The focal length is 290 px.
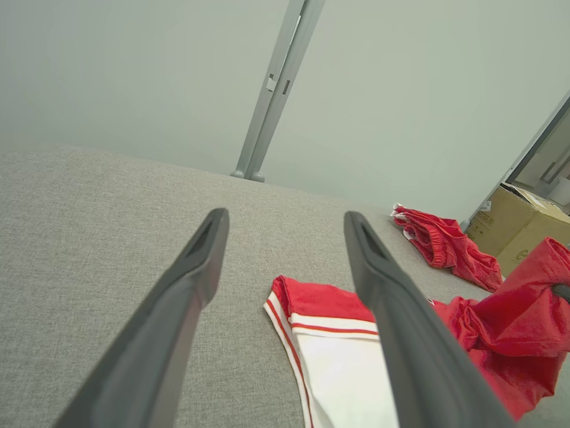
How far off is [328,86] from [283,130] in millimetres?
143

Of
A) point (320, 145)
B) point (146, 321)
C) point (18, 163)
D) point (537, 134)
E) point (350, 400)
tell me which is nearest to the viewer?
point (146, 321)

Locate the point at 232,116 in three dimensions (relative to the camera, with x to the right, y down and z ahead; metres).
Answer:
(-0.117, -0.216, 0.642)

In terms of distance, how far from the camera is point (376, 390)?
21.8 centimetres

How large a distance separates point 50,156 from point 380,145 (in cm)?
71.9

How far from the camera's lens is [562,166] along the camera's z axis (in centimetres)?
267.0

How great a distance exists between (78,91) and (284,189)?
0.435m

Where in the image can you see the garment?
[521, 314]

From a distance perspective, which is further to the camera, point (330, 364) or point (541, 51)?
point (541, 51)

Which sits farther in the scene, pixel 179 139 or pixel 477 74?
pixel 477 74

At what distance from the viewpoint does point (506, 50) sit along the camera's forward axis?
730 millimetres

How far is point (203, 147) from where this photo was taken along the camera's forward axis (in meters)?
0.663

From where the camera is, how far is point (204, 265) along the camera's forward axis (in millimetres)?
83

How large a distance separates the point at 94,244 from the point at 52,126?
1.561ft

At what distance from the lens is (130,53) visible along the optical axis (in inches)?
20.16

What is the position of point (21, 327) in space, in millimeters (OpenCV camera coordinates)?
(-154, 66, 162)

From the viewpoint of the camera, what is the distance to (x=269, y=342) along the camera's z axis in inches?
8.65

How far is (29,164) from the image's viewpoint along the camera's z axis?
27.4cm
